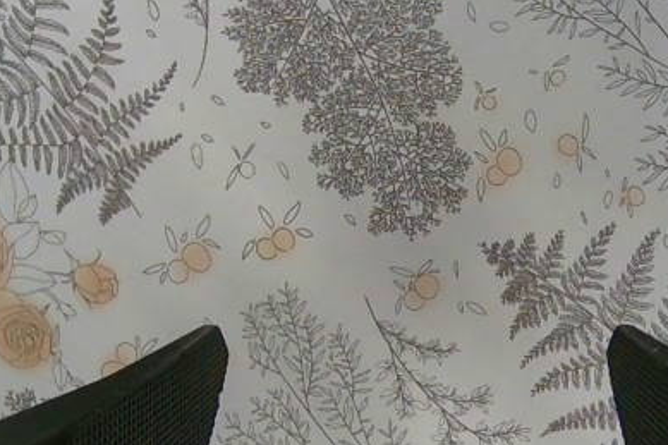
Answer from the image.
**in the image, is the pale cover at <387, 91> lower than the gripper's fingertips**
no

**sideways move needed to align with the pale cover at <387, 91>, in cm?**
left: 1.3 cm

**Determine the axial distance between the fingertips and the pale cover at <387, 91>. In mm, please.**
139 mm

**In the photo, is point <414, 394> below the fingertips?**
yes

